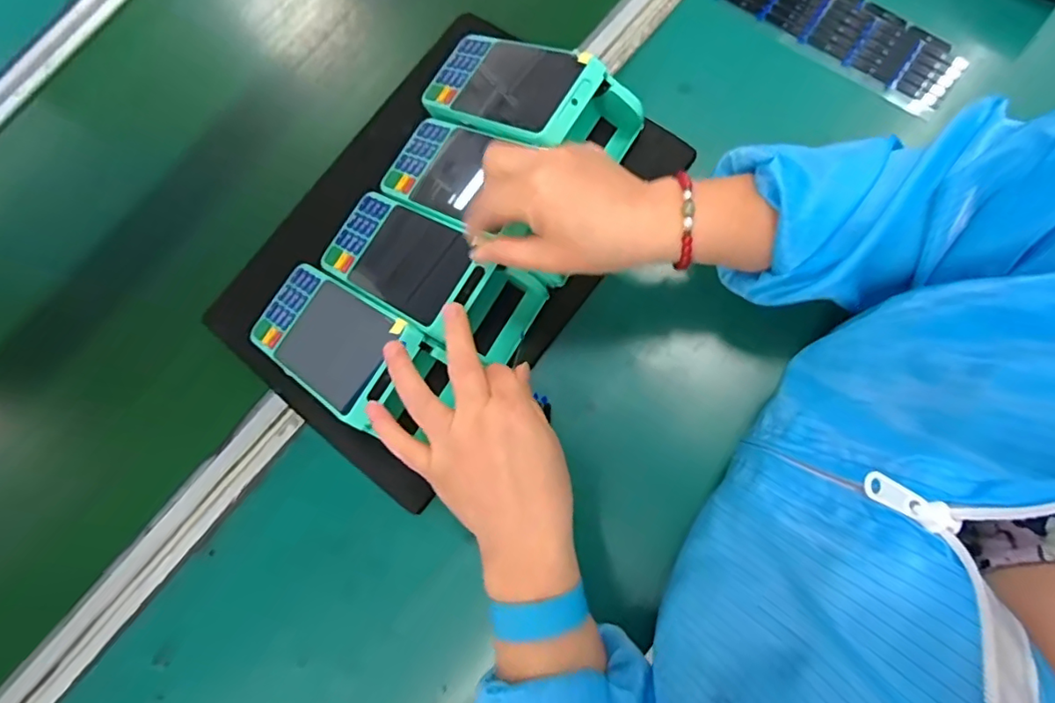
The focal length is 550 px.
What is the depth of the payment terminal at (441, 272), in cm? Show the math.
Edge pixels: (344, 220), (523, 336)
Real size ≈ 15.6 cm
Size in the image = √((523 - 344)² + (336 - 220)²) = 213 px
Depth = focal length · real size / size in the image = 550 · 15.6 / 213 = 40.3 cm
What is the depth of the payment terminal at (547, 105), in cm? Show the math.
Edge pixels: (432, 78), (644, 118)
Real size ≈ 16.4 cm
Size in the image = √((644 - 432)² + (118 - 78)²) = 216 px
Depth = focal length · real size / size in the image = 550 · 16.4 / 216 = 41.8 cm
